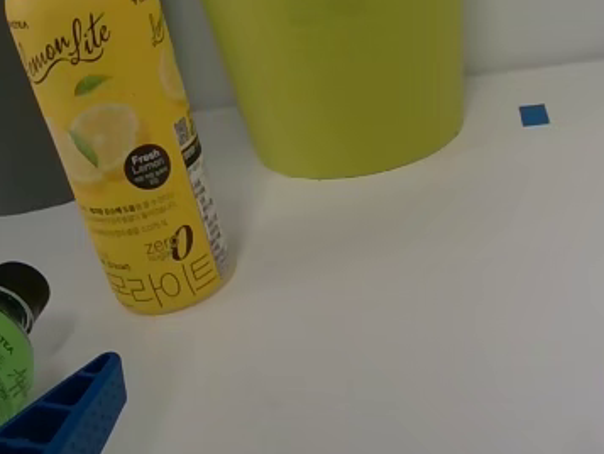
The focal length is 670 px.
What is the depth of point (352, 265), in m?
0.347
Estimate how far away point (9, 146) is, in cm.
43.8
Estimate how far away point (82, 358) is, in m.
0.311
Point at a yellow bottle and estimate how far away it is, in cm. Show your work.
Position in the image: (92, 38)
Edge pixels: (41, 106), (174, 62)
Span in the image = sqrt((174 - 41)^2 + (106 - 62)^2) = 140 px
True span ≈ 5.9 cm
Depth = focal length * true span / span in the image = 670 * 5.9 / 140 = 28.2 cm
